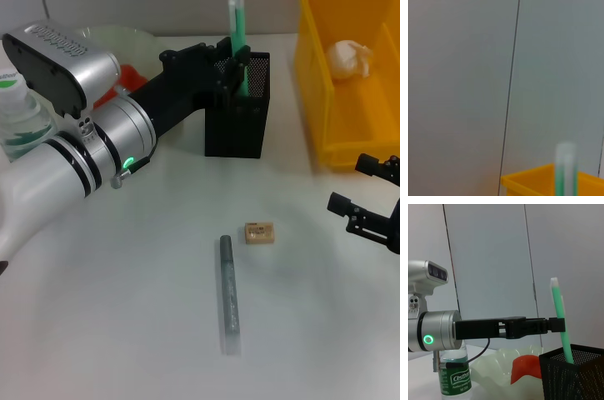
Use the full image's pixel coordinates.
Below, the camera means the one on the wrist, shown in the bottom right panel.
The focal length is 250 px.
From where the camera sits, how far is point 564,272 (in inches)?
23.23

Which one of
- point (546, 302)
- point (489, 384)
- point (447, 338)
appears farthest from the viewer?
point (546, 302)

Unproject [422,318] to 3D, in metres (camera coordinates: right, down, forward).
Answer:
(-0.122, 0.024, 0.356)

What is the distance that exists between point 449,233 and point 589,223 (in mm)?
593

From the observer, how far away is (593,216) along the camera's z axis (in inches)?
20.40

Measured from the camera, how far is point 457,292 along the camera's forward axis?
0.973 metres

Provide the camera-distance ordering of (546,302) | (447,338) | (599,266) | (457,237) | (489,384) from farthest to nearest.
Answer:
(457,237)
(546,302)
(599,266)
(489,384)
(447,338)

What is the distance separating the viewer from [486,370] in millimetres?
550

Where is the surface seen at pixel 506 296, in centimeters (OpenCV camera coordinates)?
(0.2, -1.6, 76.0)

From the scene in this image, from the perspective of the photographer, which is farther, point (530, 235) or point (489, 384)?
point (530, 235)

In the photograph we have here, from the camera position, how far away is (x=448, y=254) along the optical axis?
3.145 feet

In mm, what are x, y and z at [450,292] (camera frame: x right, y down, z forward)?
(-215, -38, 962)

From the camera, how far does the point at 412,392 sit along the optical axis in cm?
56.6

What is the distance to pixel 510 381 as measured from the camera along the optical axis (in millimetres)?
540

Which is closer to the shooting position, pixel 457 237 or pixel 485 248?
pixel 485 248

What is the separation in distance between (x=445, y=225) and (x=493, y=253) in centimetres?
30.1

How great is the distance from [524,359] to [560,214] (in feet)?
1.113

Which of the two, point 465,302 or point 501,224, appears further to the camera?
point 465,302

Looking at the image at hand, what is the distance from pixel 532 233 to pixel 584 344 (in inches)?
12.00

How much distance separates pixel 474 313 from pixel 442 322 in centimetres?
56.0

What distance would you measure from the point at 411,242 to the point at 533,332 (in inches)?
27.23

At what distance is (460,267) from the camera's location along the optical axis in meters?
0.933

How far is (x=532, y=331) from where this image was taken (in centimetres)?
35.0
